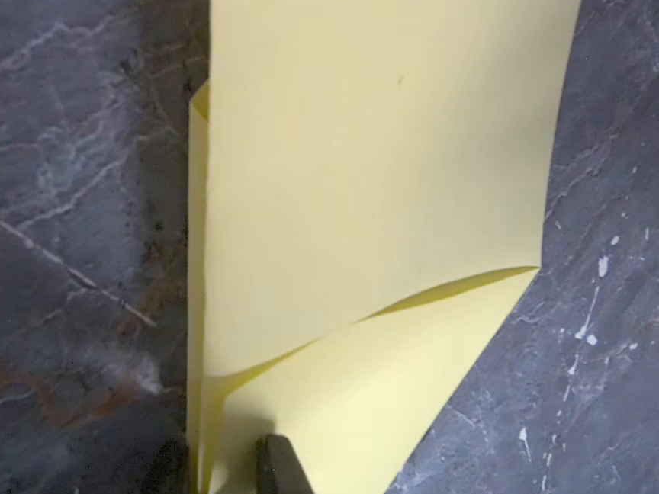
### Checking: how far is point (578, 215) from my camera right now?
It's roughly 14.8 centimeters from the lens.

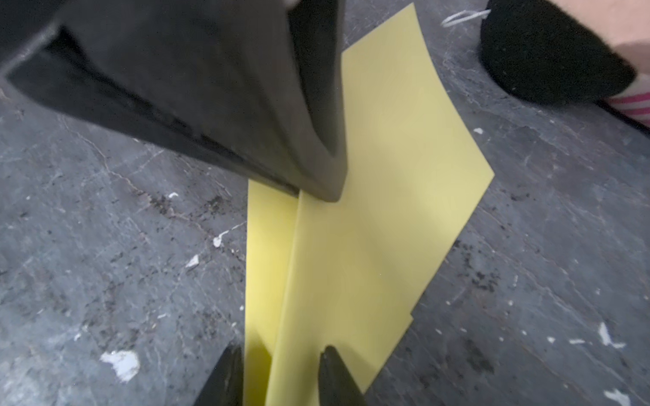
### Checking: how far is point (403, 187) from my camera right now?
It's roughly 14.1 centimeters from the lens.

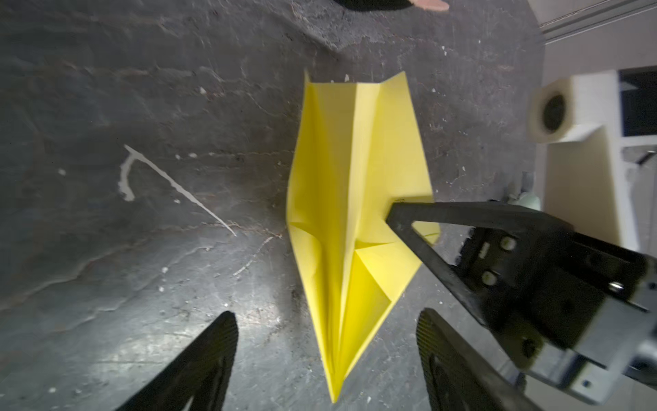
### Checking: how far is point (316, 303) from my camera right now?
It's roughly 14.5 centimeters from the lens.

